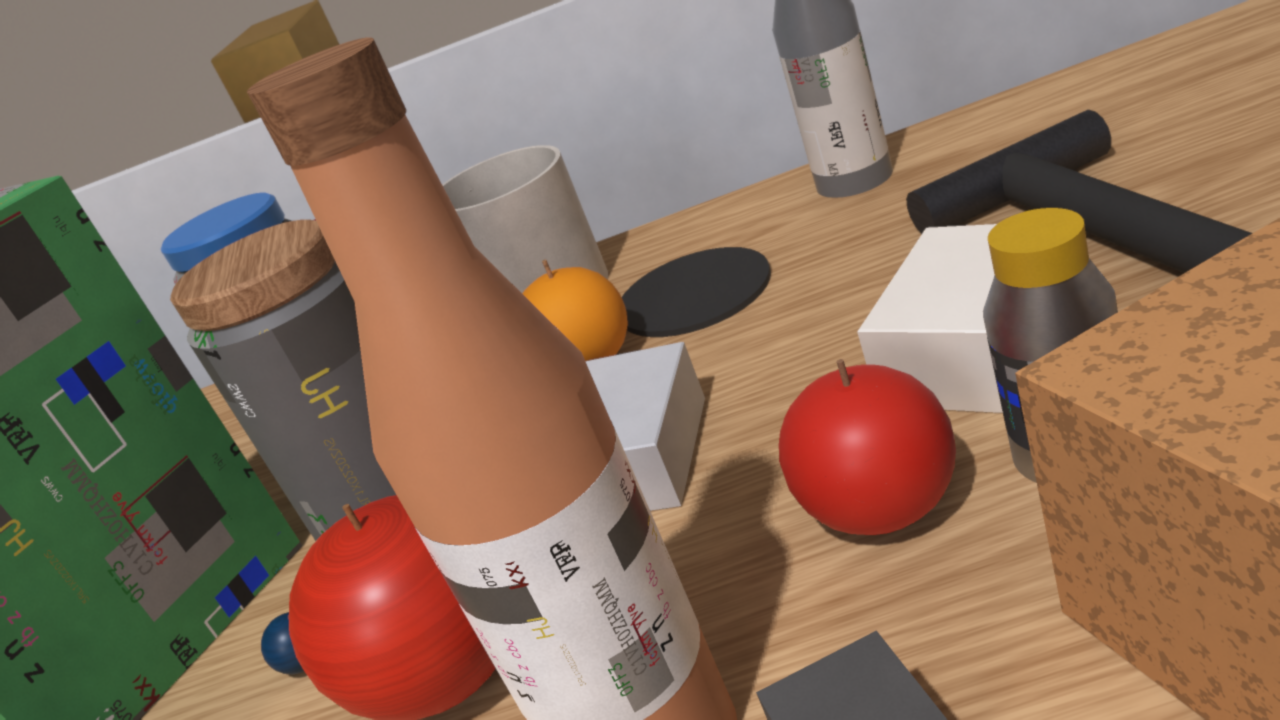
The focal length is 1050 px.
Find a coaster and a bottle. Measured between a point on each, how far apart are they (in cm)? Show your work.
Coaster: pixel (695, 291), depth ≈ 59.6 cm
Bottle: pixel (489, 421), depth ≈ 24.9 cm
Difference in the image plane ≈ 8.6 cm
Depth difference = 59.6 − 24.9 = 34.7 cm
Distance = √(difference in the image plane² + depth difference²) = √(8.6² + 34.7²) = 35.7 cm
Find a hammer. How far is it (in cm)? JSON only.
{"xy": [1065, 188], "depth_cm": 51.0}
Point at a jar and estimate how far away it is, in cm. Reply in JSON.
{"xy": [288, 364], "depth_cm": 41.2}
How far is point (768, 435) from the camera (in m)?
0.461
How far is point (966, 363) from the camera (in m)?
0.414
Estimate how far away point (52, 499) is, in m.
0.413
